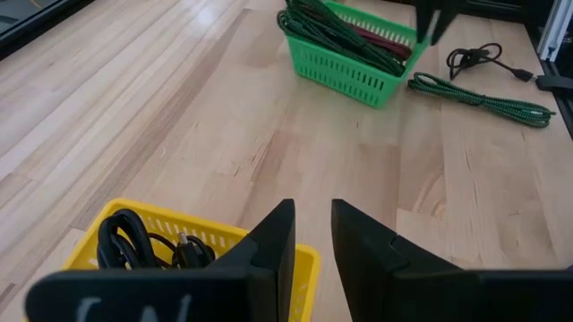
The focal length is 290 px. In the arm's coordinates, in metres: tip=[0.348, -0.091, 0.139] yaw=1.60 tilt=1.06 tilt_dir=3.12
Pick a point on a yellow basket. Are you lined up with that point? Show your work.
Yellow basket: pixel (304, 260)
Where the gripper would land if lowered vertically: (287, 312)
Error right in the image ≈ 0.008 m
Error up in the image ≈ 0.018 m
Image right, in the arm's axes = (cos(yaw), sin(yaw)) = (cos(1.60), sin(1.60)) = (-0.029, 1.000)
Image up, in the arm's axes = (-sin(yaw), cos(yaw)) = (-1.000, -0.029)
Move = error right * image right + error up * image up = 0.008 * (-0.029, 1.000) + 0.018 * (-1.000, -0.029) = (-0.018, 0.007) m
Target = tip + move = (0.348, -0.091) + (-0.018, 0.007) = (0.330, -0.084) m
Length of the move = sqrt((-0.018)^2 + 0.007^2) = 0.019 m
Lined up (within 0.02 m)? 0.019 < 0.02, so yes
